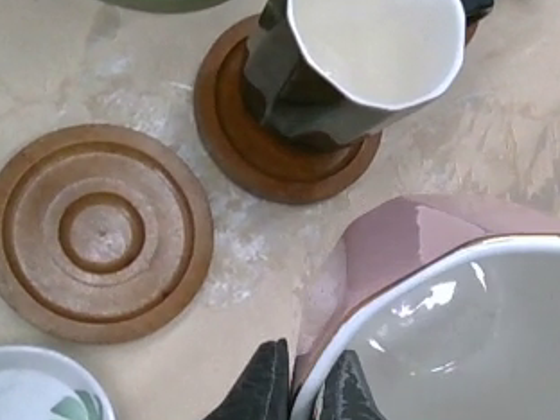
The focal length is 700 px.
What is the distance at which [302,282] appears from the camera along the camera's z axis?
0.391 m

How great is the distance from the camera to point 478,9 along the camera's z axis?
1.106 feet

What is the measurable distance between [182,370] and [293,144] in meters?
0.132

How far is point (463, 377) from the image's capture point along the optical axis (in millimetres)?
171

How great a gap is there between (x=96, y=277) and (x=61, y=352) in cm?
3.9

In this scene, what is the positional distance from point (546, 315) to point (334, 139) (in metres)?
0.189

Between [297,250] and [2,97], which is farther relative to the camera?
[297,250]

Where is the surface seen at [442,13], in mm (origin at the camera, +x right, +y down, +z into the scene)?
(72, -87, 309)

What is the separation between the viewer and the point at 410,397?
0.562 ft

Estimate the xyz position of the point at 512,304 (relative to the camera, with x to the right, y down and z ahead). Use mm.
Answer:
(56, 23, 162)

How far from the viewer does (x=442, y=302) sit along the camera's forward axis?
171 millimetres

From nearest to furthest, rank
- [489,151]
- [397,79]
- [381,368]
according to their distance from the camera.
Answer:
[381,368] < [397,79] < [489,151]

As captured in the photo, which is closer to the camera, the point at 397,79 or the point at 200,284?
the point at 397,79

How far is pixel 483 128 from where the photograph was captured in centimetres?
44.5

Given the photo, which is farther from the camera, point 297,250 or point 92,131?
point 297,250

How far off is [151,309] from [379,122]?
148 mm

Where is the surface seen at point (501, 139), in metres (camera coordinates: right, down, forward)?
(0.145, -0.046, 0.448)

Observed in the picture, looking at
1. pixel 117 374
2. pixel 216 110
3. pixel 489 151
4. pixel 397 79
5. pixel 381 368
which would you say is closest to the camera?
pixel 381 368

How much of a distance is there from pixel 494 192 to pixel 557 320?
0.300 metres

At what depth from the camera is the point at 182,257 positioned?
14.43 inches

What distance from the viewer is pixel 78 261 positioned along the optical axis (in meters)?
0.354

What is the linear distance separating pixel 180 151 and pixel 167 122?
0.055 feet

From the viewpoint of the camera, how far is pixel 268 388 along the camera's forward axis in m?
0.112
